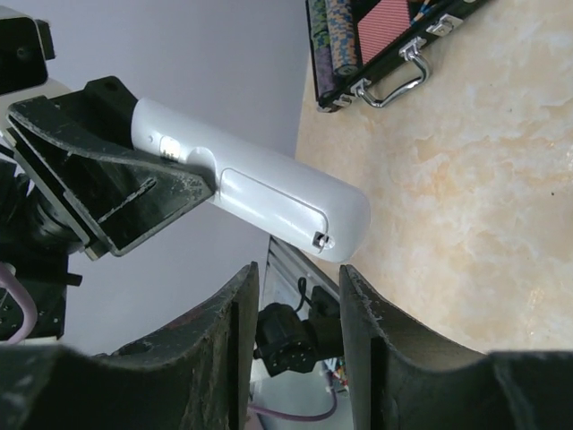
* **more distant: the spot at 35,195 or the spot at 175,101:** spot at 175,101
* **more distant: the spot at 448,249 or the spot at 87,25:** spot at 87,25
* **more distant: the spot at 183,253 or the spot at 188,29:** spot at 183,253
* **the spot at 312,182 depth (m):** 0.185
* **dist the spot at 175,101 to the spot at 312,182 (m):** 0.551
